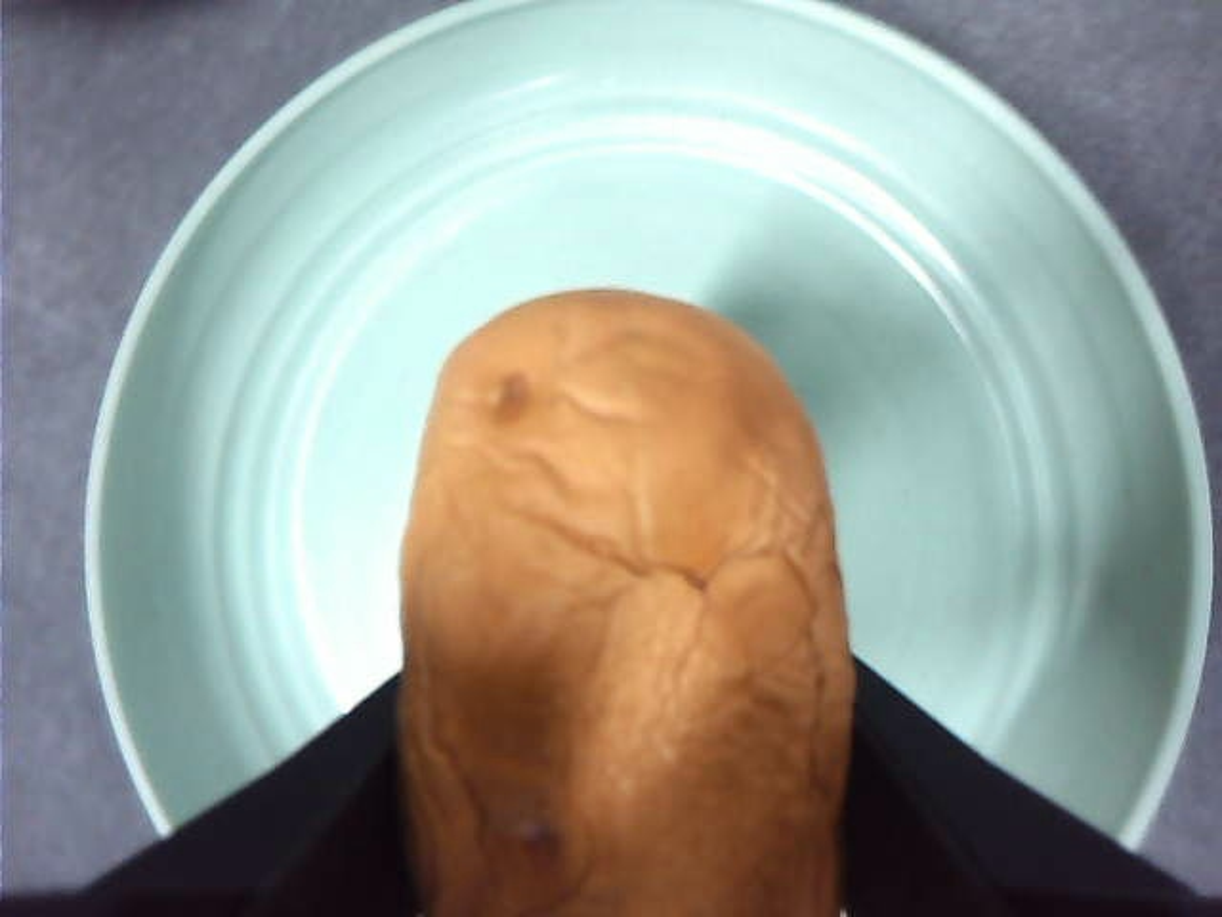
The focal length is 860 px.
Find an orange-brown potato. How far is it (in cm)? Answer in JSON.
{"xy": [625, 705], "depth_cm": 7.7}
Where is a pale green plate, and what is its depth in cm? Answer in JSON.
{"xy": [774, 163], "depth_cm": 16.2}
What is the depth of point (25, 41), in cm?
20.7
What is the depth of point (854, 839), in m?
0.097
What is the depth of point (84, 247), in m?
0.202
